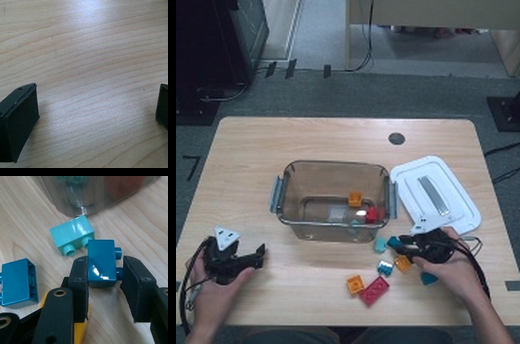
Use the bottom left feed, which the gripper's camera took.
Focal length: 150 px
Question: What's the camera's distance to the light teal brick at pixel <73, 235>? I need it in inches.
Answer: About 4.7 inches.

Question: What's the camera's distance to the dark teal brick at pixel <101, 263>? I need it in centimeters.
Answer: About 9.0 centimeters.

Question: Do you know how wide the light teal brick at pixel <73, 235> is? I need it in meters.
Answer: About 0.032 meters.

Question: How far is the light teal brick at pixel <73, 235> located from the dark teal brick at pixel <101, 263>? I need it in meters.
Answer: About 0.041 meters.

